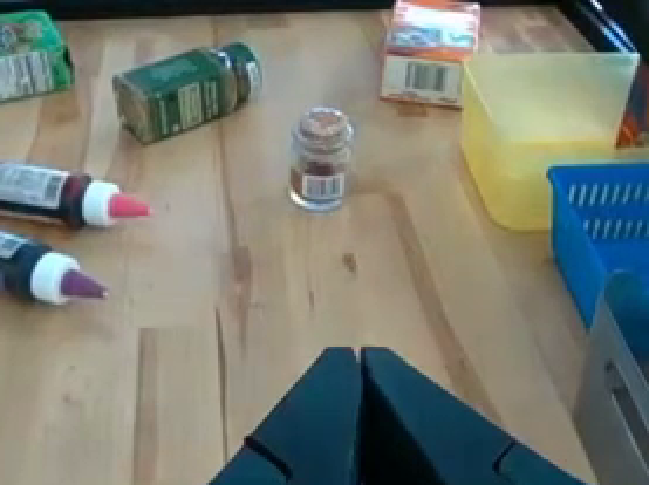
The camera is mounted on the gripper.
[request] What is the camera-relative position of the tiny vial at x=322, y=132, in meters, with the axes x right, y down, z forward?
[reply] (0.015, -0.079, 0.483)
